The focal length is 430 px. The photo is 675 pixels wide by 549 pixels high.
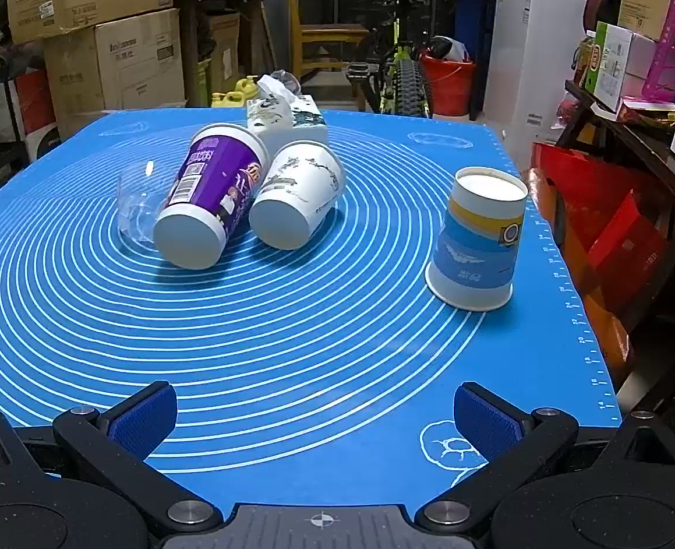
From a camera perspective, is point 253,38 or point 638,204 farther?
point 253,38

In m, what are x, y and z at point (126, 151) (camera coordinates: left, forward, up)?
(0.282, 0.519, 0.166)

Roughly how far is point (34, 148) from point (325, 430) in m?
1.298

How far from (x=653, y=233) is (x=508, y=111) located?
952 mm

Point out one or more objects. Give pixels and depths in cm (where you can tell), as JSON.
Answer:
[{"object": "tissue box", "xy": [288, 115], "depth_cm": 44.8}, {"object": "clear plastic cup", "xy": [137, 214]}, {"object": "blue silicone mat", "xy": [265, 342], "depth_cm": 26.2}, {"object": "purple cup", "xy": [207, 197], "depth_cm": 30.1}, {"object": "white printed cup", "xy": [297, 208], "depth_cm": 31.0}]

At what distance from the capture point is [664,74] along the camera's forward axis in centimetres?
63.4

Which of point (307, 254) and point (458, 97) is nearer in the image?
point (307, 254)

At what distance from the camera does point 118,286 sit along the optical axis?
0.300 metres

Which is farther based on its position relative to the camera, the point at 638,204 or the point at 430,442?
the point at 638,204

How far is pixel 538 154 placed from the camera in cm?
104.3

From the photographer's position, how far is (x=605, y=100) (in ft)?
2.761

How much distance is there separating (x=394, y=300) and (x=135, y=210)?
0.216 m

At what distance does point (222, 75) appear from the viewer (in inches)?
63.35

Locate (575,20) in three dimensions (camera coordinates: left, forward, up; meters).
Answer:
(-0.776, 1.083, 0.825)

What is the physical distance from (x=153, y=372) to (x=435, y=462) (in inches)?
6.56

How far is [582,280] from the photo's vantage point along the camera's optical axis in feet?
2.210

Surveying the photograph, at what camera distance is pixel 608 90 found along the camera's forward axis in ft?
2.694

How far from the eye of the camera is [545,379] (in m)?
0.241
